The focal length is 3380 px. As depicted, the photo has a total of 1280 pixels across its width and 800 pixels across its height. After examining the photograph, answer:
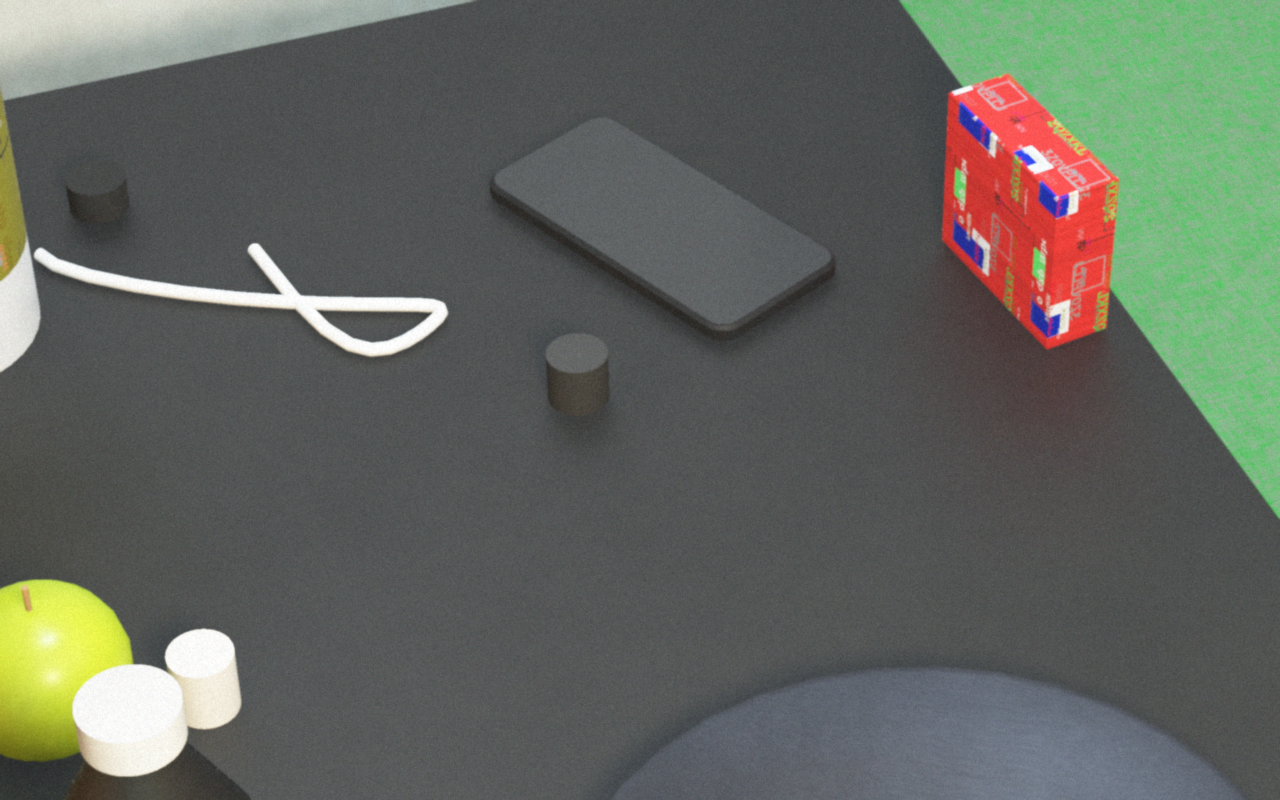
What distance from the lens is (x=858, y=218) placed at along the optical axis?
1398 millimetres

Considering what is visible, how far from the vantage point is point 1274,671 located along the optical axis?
3.917ft

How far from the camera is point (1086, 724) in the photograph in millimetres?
1148

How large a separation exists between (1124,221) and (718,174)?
145.6cm

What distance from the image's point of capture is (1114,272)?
2778 mm

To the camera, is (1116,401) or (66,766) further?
(1116,401)

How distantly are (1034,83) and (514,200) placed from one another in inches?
64.73

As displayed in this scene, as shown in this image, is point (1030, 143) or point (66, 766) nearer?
point (66, 766)

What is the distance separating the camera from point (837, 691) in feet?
3.806

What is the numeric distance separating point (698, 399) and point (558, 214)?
123 mm

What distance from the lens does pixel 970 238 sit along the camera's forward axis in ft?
4.463

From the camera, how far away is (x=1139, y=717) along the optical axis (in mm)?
1145

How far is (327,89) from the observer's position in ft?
4.844

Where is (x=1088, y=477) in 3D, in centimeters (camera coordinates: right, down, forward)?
(16.9, 2.9, 127.4)

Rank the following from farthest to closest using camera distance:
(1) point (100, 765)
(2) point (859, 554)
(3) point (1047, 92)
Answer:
(3) point (1047, 92), (2) point (859, 554), (1) point (100, 765)

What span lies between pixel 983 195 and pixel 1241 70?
67.45 inches

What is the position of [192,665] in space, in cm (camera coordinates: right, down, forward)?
(-15.5, 9.2, 117.2)
